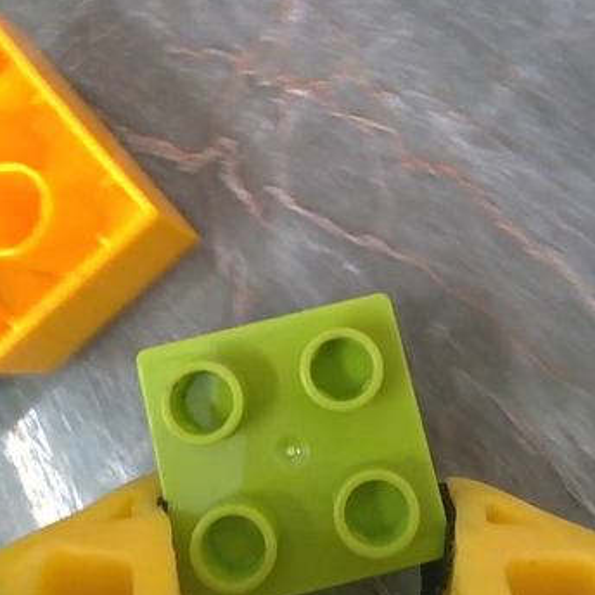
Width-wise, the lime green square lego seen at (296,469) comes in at 1.2 inches.
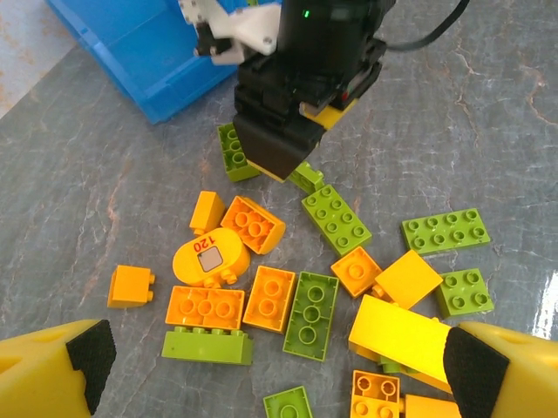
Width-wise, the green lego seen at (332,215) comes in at 1.3 inches.
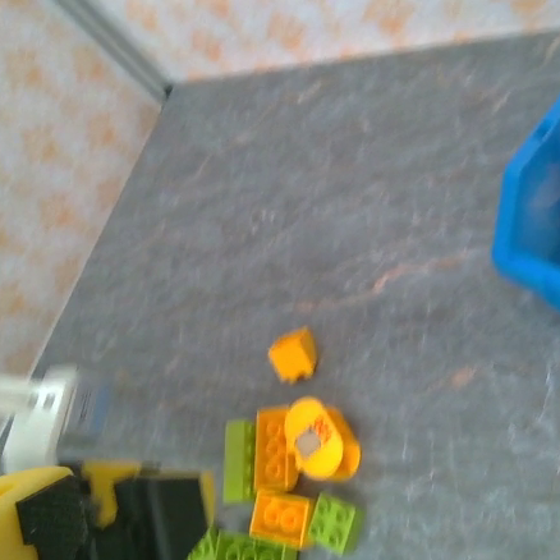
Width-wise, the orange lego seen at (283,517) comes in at 1.3 inches.
